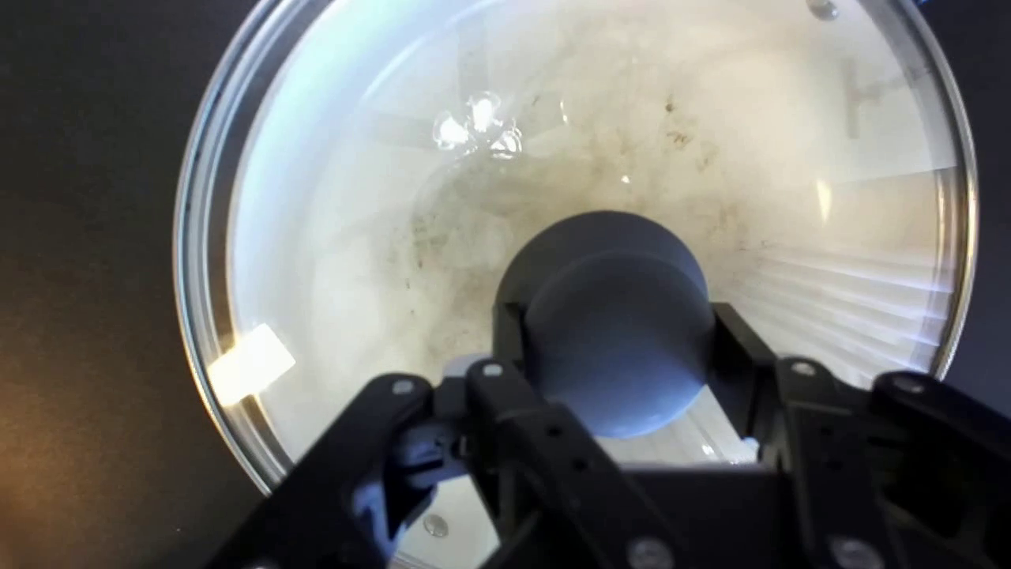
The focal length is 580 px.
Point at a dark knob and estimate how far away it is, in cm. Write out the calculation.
Pixel: (615, 316)
Opposite edges: (523, 248), (702, 388)
Span in pixels = √((702 - 523)² + (388 - 248)²) = 227 px
Actual span ≈ 6.4 cm
Depth = focal length · actual span / span in pixels = 580 · 6.4 / 227 = 16.4 cm
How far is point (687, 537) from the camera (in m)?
0.083
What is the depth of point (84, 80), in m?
0.251
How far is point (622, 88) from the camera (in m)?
0.240
